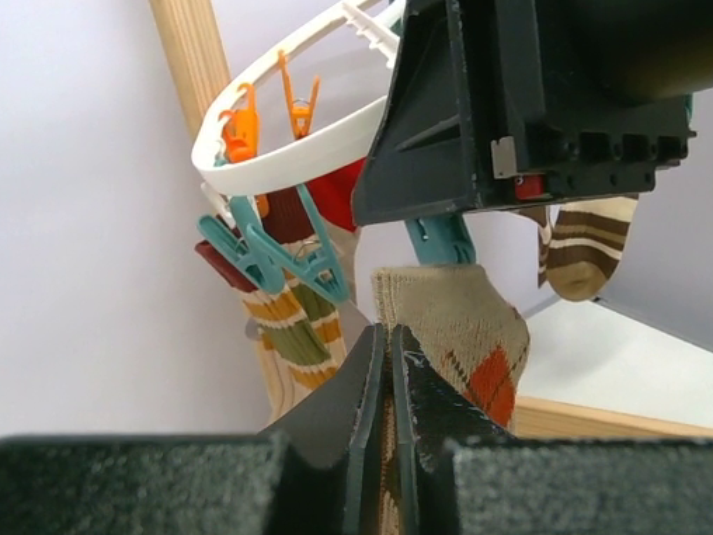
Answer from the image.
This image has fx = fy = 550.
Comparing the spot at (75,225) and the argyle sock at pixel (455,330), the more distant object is the spot at (75,225).
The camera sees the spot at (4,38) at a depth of 454 mm.
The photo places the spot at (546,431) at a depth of 565 mm.
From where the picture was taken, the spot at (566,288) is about 553 mm away.
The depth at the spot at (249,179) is 261 mm.
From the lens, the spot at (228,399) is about 642 mm away.
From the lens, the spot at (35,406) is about 541 mm away.
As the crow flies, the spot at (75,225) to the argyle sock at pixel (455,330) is 444 mm.
